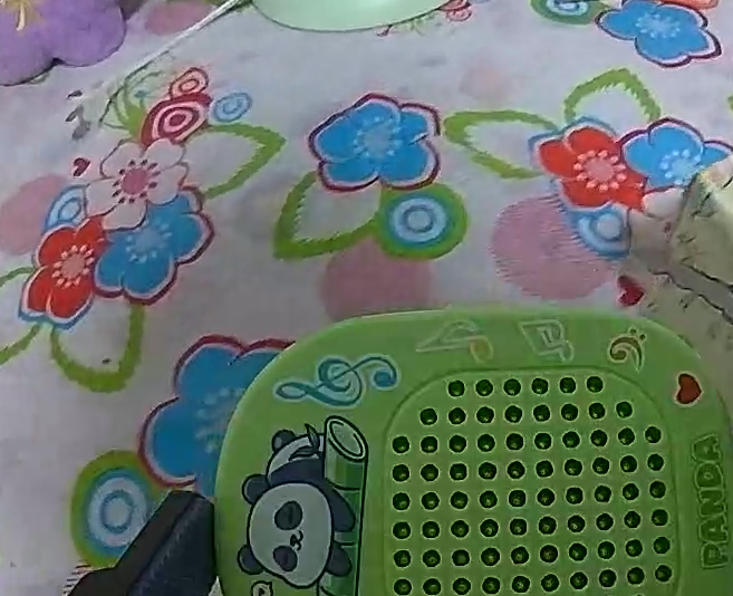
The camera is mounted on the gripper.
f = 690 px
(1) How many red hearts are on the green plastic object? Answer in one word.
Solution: One
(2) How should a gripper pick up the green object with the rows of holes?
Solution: Grip it gently by its outer edge.
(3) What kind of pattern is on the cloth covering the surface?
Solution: It has a colorful floral print with blue, red and white flowers and green leaf outlines.
(4) I'd like the distance from the camera to the flowered table at x=358, y=68. (Unit: centimetres) No need to be exact. Say it as you would aloud.
Solution: forty-four centimetres
(5) Which is further off, the spot at pixel x=292, y=516 or the spot at pixel x=243, y=180?
Solution: the spot at pixel x=243, y=180
